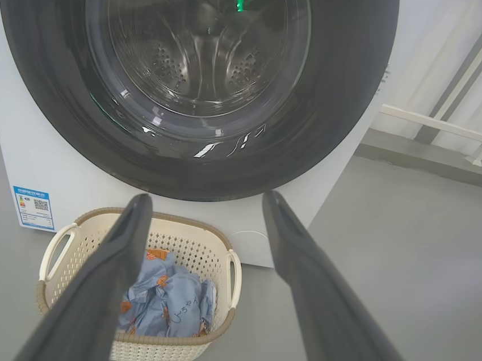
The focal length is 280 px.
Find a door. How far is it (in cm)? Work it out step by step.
Pixel: (351, 65)
Opposite edges: (21, 76), (382, 76)
Span in pixels = 382 - 21 = 361 px
True span ≈ 47.2 cm
Depth = focal length · true span / span in pixels = 280 · 47.2 / 361 = 36.6 cm
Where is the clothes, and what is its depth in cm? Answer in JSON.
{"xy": [170, 304], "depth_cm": 45.5}
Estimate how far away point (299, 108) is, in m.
0.403
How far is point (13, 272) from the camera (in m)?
0.522
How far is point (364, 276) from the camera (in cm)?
70.7
